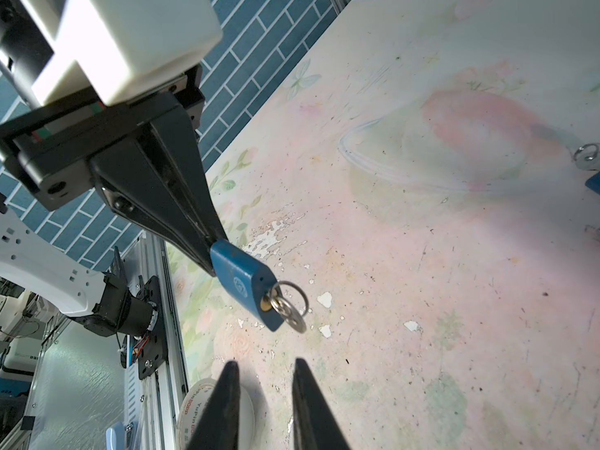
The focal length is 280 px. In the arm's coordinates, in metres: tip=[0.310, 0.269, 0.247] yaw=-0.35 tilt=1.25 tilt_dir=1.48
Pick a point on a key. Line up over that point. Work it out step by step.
Key: at (275, 303)
Where the gripper would land: (422, 425)
Gap right in the image ≈ 0.004 m
Gap up in the image ≈ 0.024 m
Image right, in the arm's axes = (cos(yaw), sin(yaw)) = (cos(-0.35), sin(-0.35)) = (0.939, -0.343)
Image up, in the arm's axes = (-sin(yaw), cos(yaw)) = (0.343, 0.939)
Move = gap right × image right + gap up × image up = 0.004 × (0.939, -0.343) + 0.024 × (0.343, 0.939) = (0.012, 0.021) m
Goal = tip + move = (0.310, 0.269) + (0.012, 0.021) = (0.322, 0.290) m
Distance to move = √(0.012² + 0.021²) = 0.024 m
Lined up before the move (within 0.02 m)? 0.024 ≥ 0.02, so no
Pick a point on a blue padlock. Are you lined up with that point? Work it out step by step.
Blue padlock: at (244, 284)
Where the gripper would land: (422, 425)
Gap right in the image ≈ -0.004 m
Gap up in the image ≈ 0.031 m
Image right, in the arm's axes = (cos(yaw), sin(yaw)) = (cos(-0.35), sin(-0.35)) = (0.939, -0.343)
Image up, in the arm's axes = (-sin(yaw), cos(yaw)) = (0.343, 0.939)
Move = gap right × image right + gap up × image up = -0.004 × (0.939, -0.343) + 0.031 × (0.343, 0.939) = (0.007, 0.030) m
Goal = tip + move = (0.310, 0.269) + (0.007, 0.030) = (0.317, 0.299) m
Distance to move = √(0.007² + 0.030²) = 0.031 m
Lined up (within 0.02 m)? 0.031 ≥ 0.02, so no
